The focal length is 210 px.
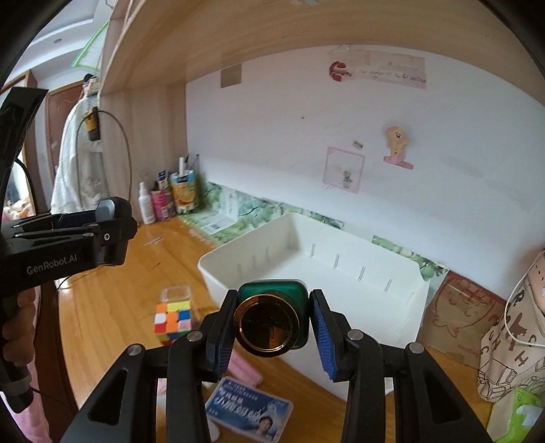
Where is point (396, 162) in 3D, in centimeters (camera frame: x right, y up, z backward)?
(18.8, 12.2, -27.3)

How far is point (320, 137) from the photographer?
1.121ft

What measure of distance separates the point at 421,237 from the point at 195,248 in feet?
1.565

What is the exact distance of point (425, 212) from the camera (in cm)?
27.0

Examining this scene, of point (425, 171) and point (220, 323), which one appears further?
point (425, 171)

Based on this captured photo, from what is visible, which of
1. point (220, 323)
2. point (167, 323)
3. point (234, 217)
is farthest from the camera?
point (234, 217)

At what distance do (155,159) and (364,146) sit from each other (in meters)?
0.602

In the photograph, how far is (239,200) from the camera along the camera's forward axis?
556 millimetres

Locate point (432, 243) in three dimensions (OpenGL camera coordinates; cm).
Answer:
(25.8, -0.4, -27.7)

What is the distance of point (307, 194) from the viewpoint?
411 millimetres

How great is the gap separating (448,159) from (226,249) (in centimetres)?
38.4

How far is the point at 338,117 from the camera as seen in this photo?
0.302 meters

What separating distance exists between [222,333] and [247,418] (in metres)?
0.175

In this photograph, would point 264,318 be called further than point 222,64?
No

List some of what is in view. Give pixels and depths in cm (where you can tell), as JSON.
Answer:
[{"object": "white bin", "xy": [306, 269], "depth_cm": 42.8}, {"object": "gold cap", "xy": [268, 317], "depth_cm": 8.7}, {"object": "colourful puzzle cube", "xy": [171, 320], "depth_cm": 24.4}, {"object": "bag", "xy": [511, 334]}, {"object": "tissue pack", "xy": [248, 409], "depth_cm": 17.1}]

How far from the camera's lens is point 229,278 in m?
0.369

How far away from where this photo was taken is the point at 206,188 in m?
0.642

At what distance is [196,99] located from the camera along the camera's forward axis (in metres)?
0.511
